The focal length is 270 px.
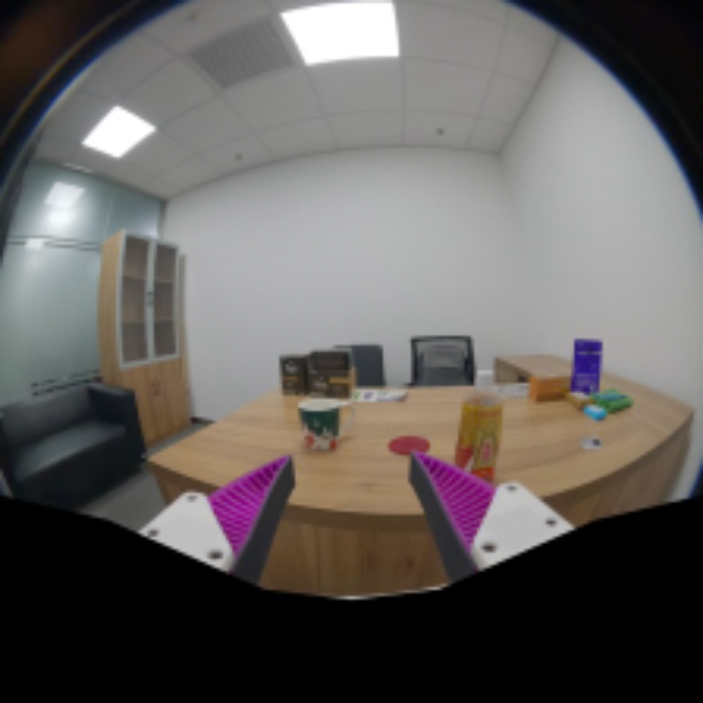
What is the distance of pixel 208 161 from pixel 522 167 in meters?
2.65

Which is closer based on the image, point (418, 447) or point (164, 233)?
point (418, 447)

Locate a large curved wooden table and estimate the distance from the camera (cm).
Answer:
[378,478], 42.5 cm

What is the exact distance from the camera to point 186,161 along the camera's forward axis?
1.62m

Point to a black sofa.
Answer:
[64, 447]

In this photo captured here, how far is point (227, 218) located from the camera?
219.3cm

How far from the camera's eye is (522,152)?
51.49 inches

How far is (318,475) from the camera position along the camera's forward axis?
440 millimetres

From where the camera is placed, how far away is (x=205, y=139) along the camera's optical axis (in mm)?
1403

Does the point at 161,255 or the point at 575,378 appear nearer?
the point at 575,378

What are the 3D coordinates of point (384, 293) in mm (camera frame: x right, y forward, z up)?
(238, 2058, 432)

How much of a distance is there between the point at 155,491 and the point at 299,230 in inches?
88.20

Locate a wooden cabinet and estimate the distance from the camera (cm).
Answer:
(142,324), 188.5 cm

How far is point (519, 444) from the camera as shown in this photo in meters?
0.48

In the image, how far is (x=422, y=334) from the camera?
2048mm

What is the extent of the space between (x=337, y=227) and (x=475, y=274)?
115.6 cm

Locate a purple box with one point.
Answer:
(588, 368)

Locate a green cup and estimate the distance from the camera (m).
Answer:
(321, 422), 0.530 m

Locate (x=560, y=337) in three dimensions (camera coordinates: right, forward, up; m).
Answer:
(1.333, 1.388, 0.081)

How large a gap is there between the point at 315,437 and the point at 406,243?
183.1 cm

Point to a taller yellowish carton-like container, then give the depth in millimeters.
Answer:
(481,428), 367 millimeters

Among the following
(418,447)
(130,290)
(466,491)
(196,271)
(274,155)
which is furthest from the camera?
(196,271)

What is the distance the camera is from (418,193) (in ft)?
6.30
